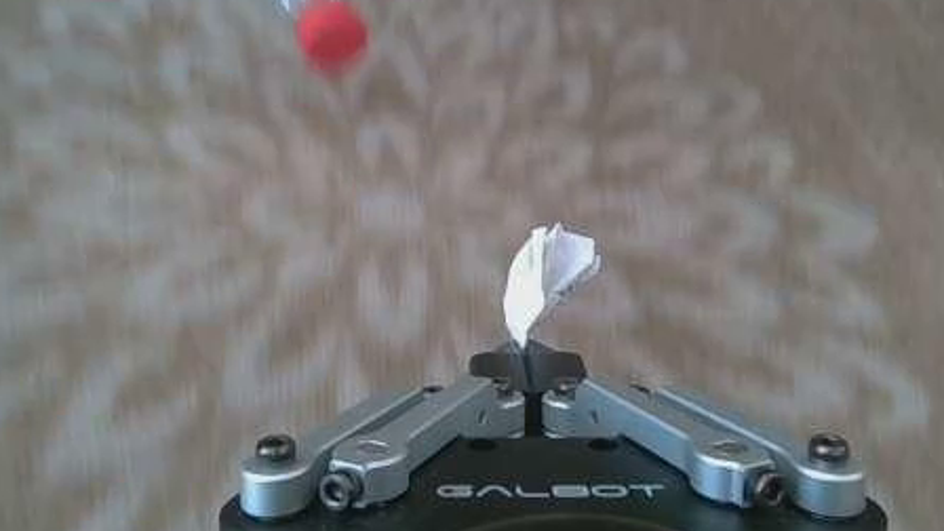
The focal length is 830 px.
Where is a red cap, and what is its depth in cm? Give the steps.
Position in the image: (333, 34)
Edge pixels: (307, 5), (352, 60)
Apparent span = √((352 − 307)² + (60 − 5)²) = 71 px
True span ≈ 3.2 cm
Distance = focal length × true span / apparent span = 830 × 3.2 / 71 = 37.4 cm
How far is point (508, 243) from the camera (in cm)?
35.1
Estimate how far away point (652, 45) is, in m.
0.475
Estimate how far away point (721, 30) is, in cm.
49.8
